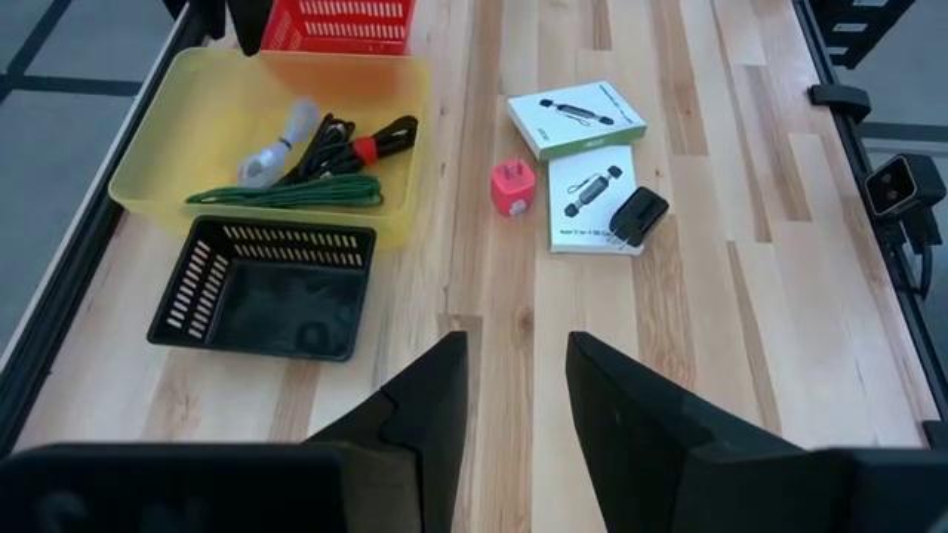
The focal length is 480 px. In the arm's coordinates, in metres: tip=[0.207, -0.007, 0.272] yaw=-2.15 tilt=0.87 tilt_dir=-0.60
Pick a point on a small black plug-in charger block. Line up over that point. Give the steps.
Small black plug-in charger block: pixel (643, 209)
Spot straight below the gripper: (485, 487)
Error right in the picture ≈ 0.134 m
Error up in the picture ≈ 0.211 m
Picture right, in the arm's axes = (cos(yaw), sin(yaw)) = (cos(-2.15), sin(-2.15)) = (-0.547, -0.837)
Picture up, in the arm's axes = (-sin(yaw), cos(yaw)) = (0.837, -0.547)
Move = error right × picture right + error up × picture up = 0.134 × (-0.547, -0.837) + 0.211 × (0.837, -0.547) = (0.103, -0.228) m
Goal = tip + move = (0.207, -0.007) + (0.103, -0.228) = (0.310, -0.235) m
Distance to move = √(0.103² + (-0.228)²) = 0.250 m
Already lined up (within 0.02 m)? 0.250 ≥ 0.02, so no
